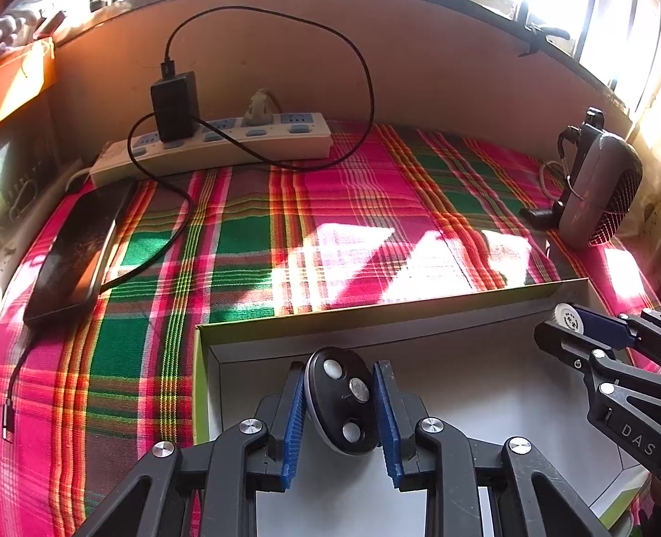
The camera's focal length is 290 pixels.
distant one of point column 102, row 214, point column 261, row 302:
point column 102, row 214
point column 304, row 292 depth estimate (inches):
6
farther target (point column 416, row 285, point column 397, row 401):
point column 416, row 285
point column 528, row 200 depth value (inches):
11
